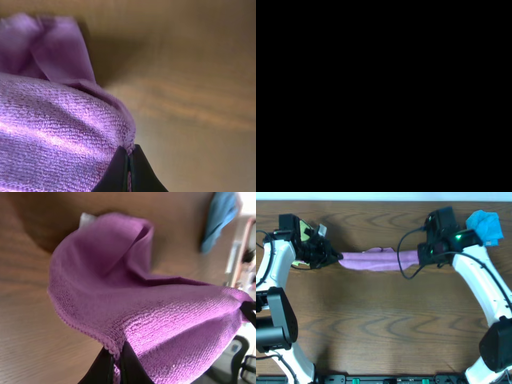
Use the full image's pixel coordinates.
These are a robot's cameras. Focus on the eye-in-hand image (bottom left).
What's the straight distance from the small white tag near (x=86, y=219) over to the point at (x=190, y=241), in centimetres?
34.8 cm
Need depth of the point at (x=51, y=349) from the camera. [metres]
0.212 m
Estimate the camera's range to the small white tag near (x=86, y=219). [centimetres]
20.8 cm
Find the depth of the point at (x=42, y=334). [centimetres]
19.7 cm
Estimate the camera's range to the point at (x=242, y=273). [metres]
1.256 m
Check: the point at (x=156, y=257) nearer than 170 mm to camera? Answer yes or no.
No
